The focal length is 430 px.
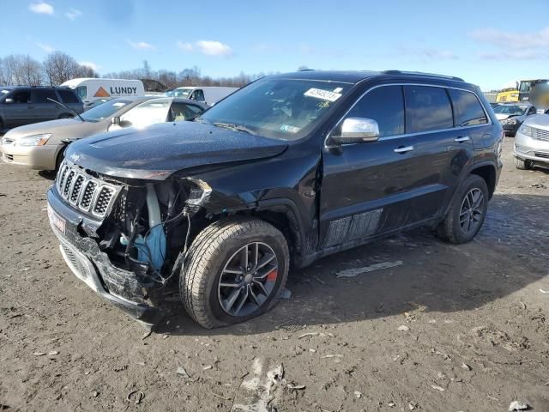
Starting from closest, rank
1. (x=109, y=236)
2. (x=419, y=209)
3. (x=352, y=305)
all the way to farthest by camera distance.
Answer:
1. (x=109, y=236)
2. (x=352, y=305)
3. (x=419, y=209)

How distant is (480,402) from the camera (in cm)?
258

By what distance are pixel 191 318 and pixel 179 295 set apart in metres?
0.31

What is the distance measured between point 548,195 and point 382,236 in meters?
5.73

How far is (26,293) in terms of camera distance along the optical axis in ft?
11.8

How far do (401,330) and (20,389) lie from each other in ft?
8.44

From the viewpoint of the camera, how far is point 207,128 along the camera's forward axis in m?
3.68

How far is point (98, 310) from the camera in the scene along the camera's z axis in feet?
11.0

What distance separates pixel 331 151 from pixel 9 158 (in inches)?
265

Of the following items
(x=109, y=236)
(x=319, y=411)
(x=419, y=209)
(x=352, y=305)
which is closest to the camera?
(x=319, y=411)

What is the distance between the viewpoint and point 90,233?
9.49 feet

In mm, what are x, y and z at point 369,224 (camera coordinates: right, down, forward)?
(860, 167, 3939)

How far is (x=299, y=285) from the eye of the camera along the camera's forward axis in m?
3.92

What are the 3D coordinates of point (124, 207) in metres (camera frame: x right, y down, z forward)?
(-0.98, 0.01, 2.83)

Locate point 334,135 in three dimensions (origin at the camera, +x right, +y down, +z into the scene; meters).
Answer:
(0.48, -0.57, 3.48)

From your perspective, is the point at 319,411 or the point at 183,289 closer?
the point at 319,411

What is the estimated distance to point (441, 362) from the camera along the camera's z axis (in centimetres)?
295

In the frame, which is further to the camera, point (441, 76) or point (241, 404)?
point (441, 76)

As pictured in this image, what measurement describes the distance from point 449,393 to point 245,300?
4.93 ft

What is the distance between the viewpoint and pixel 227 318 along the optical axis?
3.14 meters

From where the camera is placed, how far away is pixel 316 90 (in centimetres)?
388

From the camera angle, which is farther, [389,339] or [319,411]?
[389,339]

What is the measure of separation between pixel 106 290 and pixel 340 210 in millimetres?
1893
